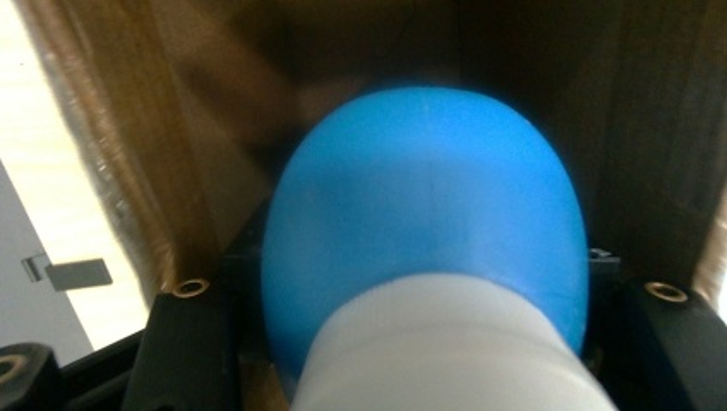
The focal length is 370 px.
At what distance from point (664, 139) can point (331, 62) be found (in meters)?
0.165

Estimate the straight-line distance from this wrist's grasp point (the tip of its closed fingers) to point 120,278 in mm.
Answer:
246

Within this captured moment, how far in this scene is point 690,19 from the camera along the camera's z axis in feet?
0.208

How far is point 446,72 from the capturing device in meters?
0.205

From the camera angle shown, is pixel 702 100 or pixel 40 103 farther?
pixel 40 103

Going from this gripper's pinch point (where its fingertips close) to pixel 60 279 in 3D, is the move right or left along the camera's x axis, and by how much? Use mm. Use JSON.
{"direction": "left", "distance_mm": 230}

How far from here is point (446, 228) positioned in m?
0.066

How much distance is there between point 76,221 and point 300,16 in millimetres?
206

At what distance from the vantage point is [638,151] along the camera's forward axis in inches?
3.12

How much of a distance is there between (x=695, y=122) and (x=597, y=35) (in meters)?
0.035

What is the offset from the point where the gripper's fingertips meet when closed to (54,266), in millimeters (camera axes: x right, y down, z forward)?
(-233, 38, 153)

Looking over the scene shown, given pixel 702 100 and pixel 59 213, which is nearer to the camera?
pixel 702 100

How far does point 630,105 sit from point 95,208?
0.294 m

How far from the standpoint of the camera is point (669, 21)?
0.067m

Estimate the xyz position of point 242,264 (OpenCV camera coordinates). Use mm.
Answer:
(-26, 13, 80)

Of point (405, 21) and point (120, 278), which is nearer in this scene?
point (405, 21)

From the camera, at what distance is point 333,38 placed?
0.654ft

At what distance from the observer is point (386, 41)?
0.658 feet

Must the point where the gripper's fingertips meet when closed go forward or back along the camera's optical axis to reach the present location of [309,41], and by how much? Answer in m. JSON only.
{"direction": "forward", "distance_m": 0.087}

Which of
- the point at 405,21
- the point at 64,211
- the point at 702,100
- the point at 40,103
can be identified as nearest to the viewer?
the point at 702,100

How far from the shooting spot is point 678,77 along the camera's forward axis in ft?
0.219

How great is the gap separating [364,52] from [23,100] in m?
0.210

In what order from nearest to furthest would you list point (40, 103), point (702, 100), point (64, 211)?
point (702, 100) → point (40, 103) → point (64, 211)

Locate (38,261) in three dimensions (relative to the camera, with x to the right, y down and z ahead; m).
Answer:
(-0.254, 0.044, 0.289)

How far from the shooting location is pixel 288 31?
0.631 ft

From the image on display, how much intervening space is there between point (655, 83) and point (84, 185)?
29.5 cm

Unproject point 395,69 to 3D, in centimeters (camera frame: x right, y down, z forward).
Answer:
(1.8, -7.5, 20.5)
